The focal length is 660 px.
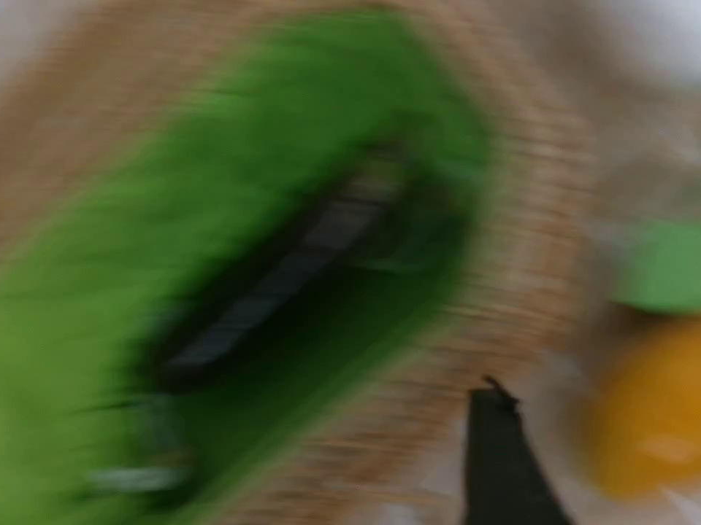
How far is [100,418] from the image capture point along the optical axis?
1.020 ft

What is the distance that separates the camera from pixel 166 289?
32.4 cm

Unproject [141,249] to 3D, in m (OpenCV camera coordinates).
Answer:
(-0.095, -0.006, 0.302)

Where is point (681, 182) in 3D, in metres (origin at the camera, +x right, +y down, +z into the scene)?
(0.143, -0.034, 0.284)

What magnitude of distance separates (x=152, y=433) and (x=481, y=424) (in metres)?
0.247

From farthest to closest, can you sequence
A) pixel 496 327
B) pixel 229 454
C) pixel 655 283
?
pixel 229 454 → pixel 655 283 → pixel 496 327

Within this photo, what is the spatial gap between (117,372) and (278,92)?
15.8 centimetres

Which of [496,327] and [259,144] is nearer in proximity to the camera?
[496,327]

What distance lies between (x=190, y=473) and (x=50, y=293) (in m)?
0.101

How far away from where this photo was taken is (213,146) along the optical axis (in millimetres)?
269

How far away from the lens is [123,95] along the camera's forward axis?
0.402 m

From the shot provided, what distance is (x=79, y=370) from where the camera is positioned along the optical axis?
0.307m

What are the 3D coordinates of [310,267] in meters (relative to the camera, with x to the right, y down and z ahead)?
(-0.018, 0.003, 0.303)

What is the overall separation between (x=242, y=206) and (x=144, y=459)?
4.99 inches

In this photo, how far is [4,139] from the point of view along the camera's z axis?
0.412m

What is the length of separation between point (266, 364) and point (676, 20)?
0.795 ft

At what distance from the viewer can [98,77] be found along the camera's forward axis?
0.414 metres

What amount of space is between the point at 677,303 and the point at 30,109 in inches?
14.93

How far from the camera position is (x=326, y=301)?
0.969 feet

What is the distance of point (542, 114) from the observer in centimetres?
19.1

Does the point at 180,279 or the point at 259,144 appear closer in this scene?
the point at 259,144

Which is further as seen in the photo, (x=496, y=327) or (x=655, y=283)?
(x=655, y=283)

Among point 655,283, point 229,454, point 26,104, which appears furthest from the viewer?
point 26,104
